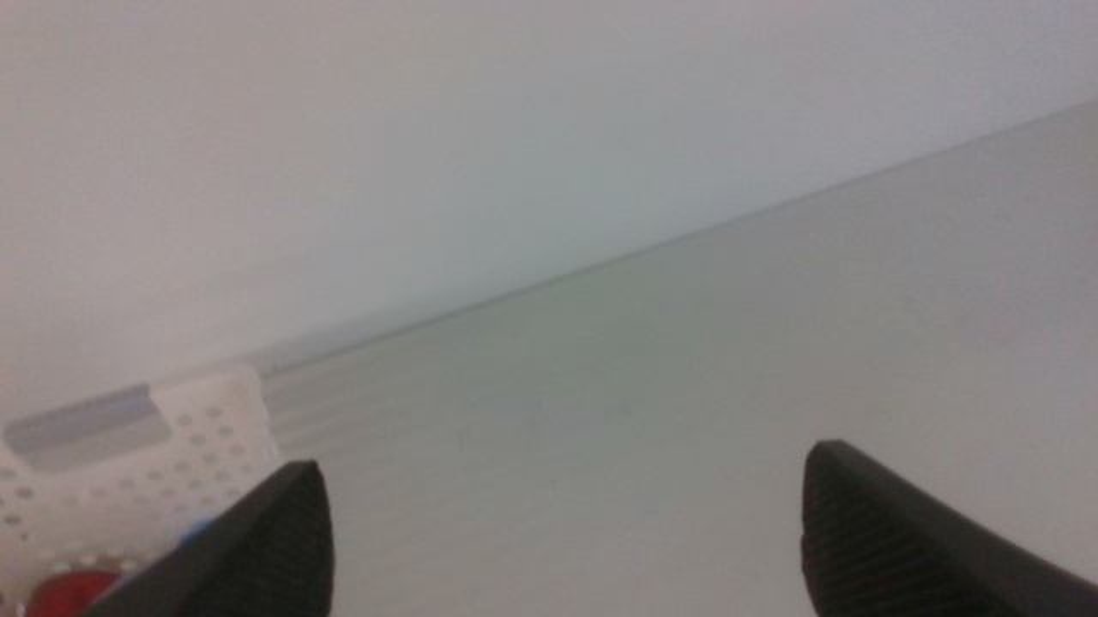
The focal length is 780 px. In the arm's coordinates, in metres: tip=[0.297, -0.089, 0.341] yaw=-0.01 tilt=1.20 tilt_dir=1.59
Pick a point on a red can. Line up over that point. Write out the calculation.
Red can: at (69, 590)
Going straight down, the gripper lands: below the picture
Gap right in the picture: about -0.291 m
Gap up in the picture: about 0.148 m
Picture right, in the arm's axes = (cos(yaw), sin(yaw)) = (cos(-0.01), sin(-0.01)) = (1.000, -0.010)
Picture up, in the arm's axes = (-sin(yaw), cos(yaw)) = (0.010, 1.000)
Move = gap right * picture right + gap up * picture up = -0.291 * (1.000, -0.010) + 0.148 * (0.010, 1.000) = (-0.290, 0.151) m
New position = tip + move = (0.297, -0.089) + (-0.290, 0.151) = (0.007, 0.062) m
Length of the move = sqrt((-0.290)^2 + 0.151^2) = 0.327 m
Lined up before the move (within 0.02 m)? 0.327 >= 0.02, so no
